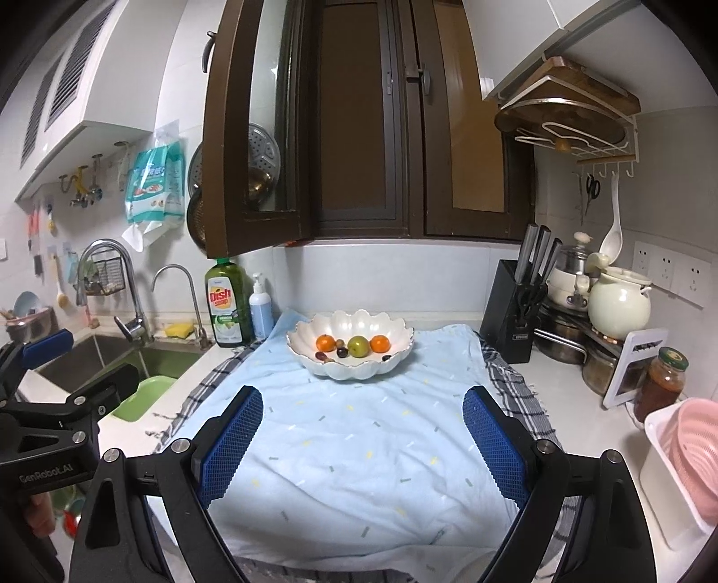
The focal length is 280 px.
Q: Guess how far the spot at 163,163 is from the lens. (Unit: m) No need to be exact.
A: The camera is separated from the spot at 163,163 by 0.60 metres.
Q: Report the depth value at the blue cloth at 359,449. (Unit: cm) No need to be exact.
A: Measured from the camera, the blue cloth at 359,449 is 37 centimetres away.
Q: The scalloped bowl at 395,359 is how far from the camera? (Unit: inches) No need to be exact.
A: The scalloped bowl at 395,359 sits 20 inches from the camera.
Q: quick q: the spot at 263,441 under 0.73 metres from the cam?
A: yes
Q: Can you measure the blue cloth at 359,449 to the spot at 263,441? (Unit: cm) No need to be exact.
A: The segment joining the blue cloth at 359,449 and the spot at 263,441 has a length of 15 centimetres.
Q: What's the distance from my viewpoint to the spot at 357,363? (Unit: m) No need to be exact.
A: In this image, the depth of the spot at 357,363 is roughly 0.61 metres.
